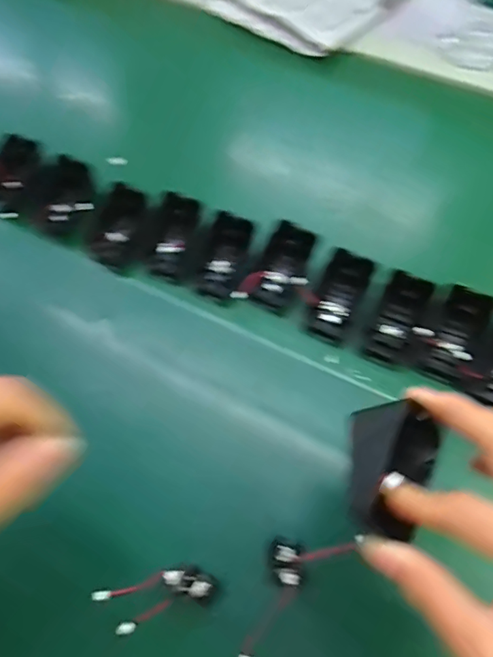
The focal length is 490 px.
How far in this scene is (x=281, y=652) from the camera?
1.155 feet

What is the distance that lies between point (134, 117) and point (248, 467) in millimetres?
1035

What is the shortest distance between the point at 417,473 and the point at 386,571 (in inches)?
2.37

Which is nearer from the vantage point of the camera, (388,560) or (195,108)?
(388,560)

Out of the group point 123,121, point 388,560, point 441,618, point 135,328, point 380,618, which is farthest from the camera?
point 123,121

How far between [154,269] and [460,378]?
10.99 inches

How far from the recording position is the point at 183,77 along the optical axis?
3.717 feet

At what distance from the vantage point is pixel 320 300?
415 mm

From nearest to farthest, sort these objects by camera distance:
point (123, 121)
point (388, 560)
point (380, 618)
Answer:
point (388, 560)
point (380, 618)
point (123, 121)

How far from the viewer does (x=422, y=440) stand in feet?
0.87

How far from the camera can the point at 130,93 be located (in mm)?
1125

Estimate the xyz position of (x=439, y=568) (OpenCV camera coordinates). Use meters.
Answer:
(0.084, 0.105, 0.213)

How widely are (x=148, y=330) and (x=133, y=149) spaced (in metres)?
0.95

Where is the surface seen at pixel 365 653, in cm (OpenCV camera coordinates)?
(8.3, 22.7, 34.1)

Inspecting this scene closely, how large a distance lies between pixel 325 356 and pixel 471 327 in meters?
0.12

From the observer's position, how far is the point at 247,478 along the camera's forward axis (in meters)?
0.39

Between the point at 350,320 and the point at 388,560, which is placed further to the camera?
the point at 350,320

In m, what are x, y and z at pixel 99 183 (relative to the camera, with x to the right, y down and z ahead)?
(-0.134, -0.133, 0.446)

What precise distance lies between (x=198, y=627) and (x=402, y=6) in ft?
2.41

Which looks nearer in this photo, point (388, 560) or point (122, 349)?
point (388, 560)

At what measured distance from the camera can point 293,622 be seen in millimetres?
359

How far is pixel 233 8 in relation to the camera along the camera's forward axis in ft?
2.03

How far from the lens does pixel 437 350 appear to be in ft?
1.30
